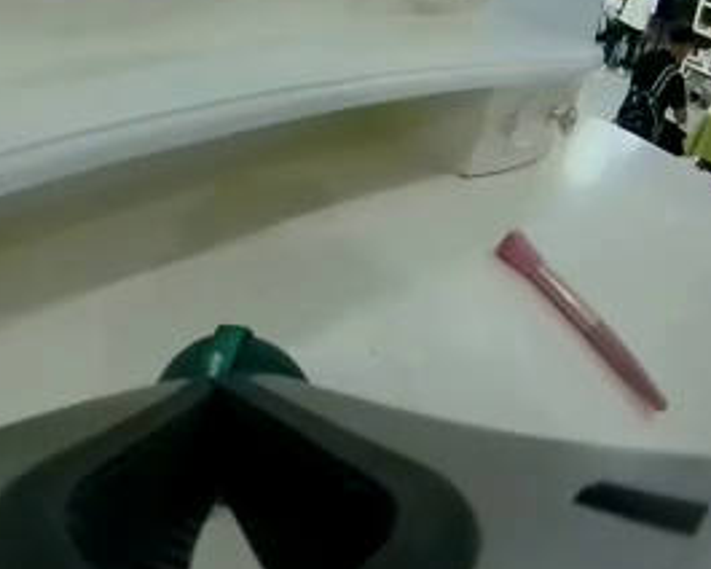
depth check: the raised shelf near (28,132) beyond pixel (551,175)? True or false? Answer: false
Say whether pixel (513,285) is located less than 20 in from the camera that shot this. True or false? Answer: true
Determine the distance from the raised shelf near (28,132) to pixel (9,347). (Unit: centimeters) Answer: 9.9 cm
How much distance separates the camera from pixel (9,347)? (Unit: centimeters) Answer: 13.3 cm
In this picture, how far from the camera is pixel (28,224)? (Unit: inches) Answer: 7.0 in
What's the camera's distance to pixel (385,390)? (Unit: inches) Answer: 6.7 in
